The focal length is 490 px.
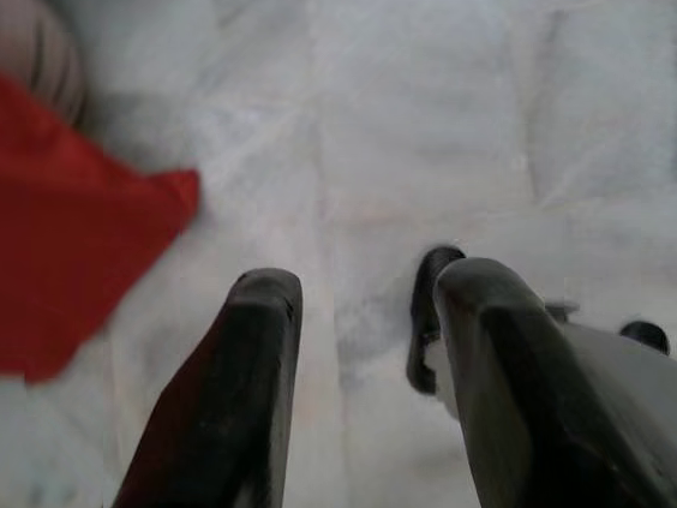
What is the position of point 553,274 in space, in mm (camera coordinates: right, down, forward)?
(279, 26, 624)

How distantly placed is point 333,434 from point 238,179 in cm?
36.2

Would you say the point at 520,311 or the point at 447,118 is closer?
the point at 520,311

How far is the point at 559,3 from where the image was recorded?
1.993 ft

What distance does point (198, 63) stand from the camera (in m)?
0.64

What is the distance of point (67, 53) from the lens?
0.61 meters

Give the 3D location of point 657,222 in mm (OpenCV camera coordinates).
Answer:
(411, -40, 618)

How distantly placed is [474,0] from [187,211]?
17.90 inches

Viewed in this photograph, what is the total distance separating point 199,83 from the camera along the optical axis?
2.090ft

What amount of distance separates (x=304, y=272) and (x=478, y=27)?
38.5cm

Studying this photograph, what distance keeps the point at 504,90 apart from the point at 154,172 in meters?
0.47

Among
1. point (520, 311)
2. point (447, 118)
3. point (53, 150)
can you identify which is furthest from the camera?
point (447, 118)

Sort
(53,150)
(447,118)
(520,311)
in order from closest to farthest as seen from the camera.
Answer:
1. (520,311)
2. (53,150)
3. (447,118)

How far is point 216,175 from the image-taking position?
2.098ft

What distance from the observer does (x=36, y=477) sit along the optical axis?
2.203 feet

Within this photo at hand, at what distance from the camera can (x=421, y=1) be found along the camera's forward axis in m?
0.61

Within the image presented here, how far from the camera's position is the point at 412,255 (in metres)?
0.63

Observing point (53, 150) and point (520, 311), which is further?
point (53, 150)

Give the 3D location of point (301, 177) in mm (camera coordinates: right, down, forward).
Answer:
(-48, -101, 633)

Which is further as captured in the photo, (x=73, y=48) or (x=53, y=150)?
(x=73, y=48)

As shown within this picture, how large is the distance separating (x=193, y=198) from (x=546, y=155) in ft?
1.51

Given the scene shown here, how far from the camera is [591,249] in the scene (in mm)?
622

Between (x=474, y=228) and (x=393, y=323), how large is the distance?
0.535 feet
